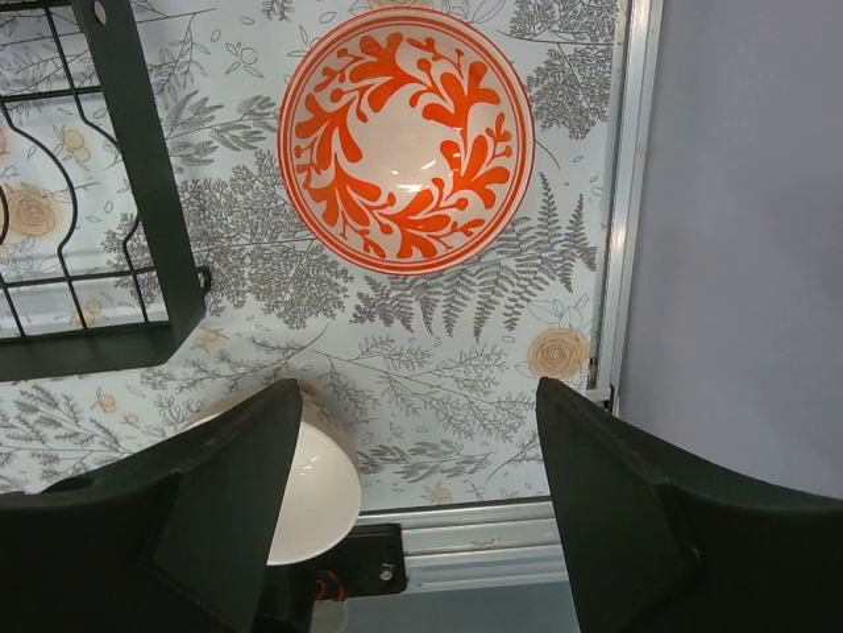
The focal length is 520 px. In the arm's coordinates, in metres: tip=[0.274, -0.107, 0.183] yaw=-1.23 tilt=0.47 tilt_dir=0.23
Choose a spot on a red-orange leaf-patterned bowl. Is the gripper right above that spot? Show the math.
Red-orange leaf-patterned bowl: pixel (405, 131)
Going straight down, the gripper lands at: (407, 270)
Error right in the image ≈ 0.000 m
Error up in the image ≈ 0.063 m
Image right, in the arm's axes = (cos(yaw), sin(yaw)) = (cos(-1.23), sin(-1.23)) = (0.334, -0.942)
Image up, in the arm's axes = (-sin(yaw), cos(yaw)) = (0.942, 0.334)
Move = error right × image right + error up × image up = 0.000 × (0.334, -0.942) + 0.063 × (0.942, 0.334) = (0.059, 0.021) m
Goal = tip + move = (0.274, -0.107) + (0.059, 0.021) = (0.333, -0.086) m
Length of the move = √(0.059² + 0.021²) = 0.063 m
Lined up (within 0.02 m)? 0.063 ≥ 0.02, so no
